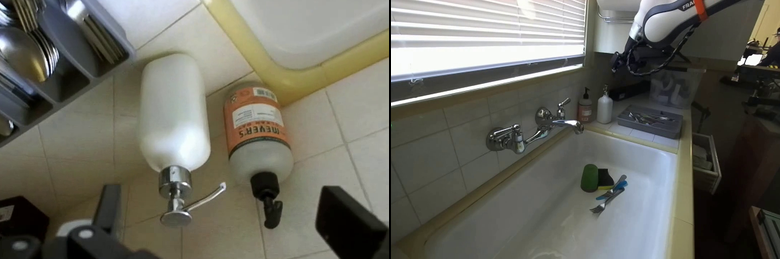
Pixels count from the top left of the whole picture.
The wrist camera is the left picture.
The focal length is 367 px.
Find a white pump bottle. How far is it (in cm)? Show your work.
Position in the image: (172, 110)
Edges: (140, 147), (209, 133)
Size in pixels = √((209 − 140)² + (147 − 133)²) = 70 px
True size ≈ 6.9 cm
Depth = focal length × true size ÷ size in pixels = 367 × 6.9 ÷ 70 = 36.2 cm
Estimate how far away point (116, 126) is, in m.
0.52
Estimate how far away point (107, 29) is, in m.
0.36
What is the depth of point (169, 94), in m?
0.37
